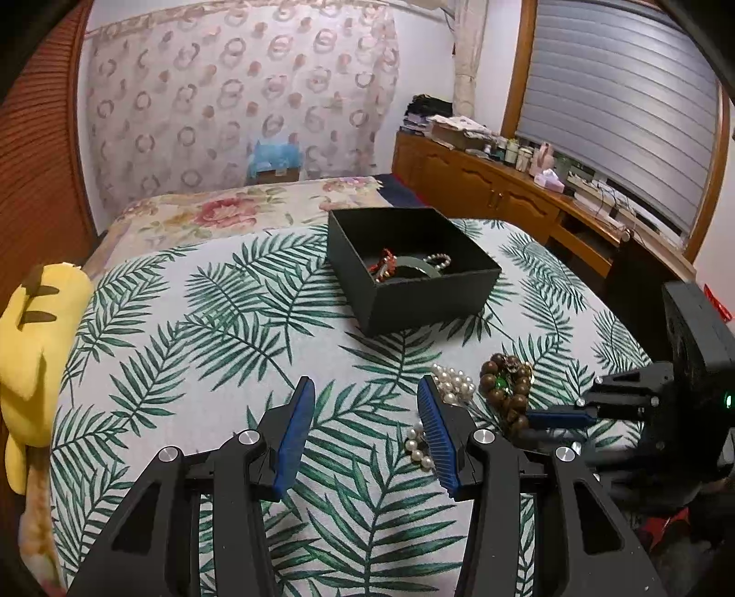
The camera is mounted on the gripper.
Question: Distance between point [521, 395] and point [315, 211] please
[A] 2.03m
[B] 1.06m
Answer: [B] 1.06m

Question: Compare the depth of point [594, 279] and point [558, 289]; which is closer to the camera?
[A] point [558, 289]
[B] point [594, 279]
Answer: [A] point [558, 289]

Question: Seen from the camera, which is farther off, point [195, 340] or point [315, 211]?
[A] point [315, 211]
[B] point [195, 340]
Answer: [A] point [315, 211]

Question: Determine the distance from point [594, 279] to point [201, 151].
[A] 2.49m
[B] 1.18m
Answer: [A] 2.49m

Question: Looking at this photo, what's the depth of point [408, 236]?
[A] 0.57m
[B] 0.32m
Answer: [B] 0.32m

